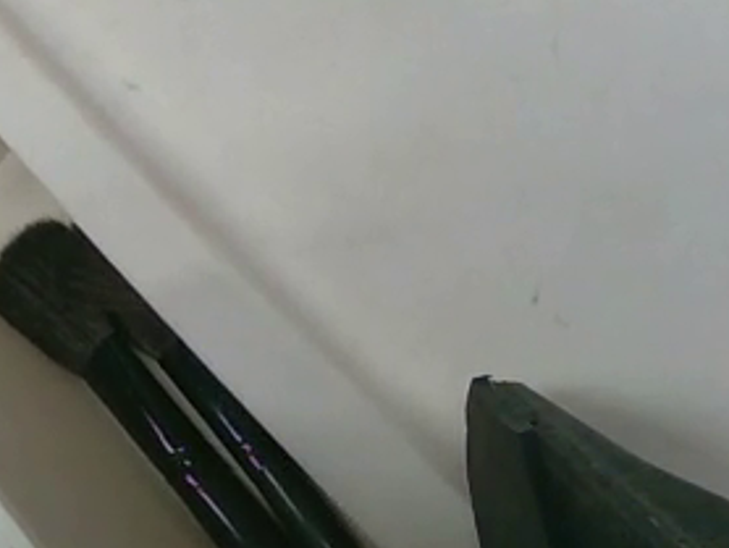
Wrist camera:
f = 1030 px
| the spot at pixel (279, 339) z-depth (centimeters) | 16.3 |
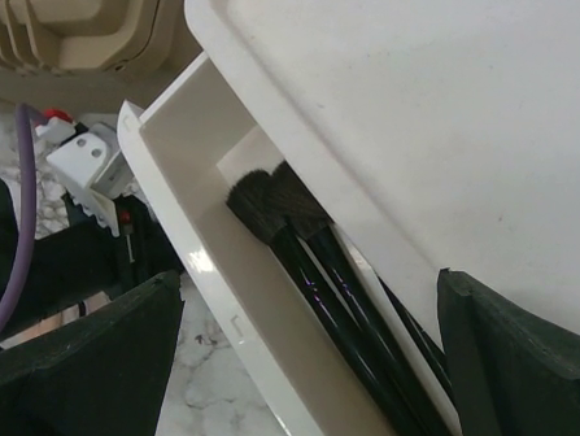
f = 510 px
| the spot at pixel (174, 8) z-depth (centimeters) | 36.4 |
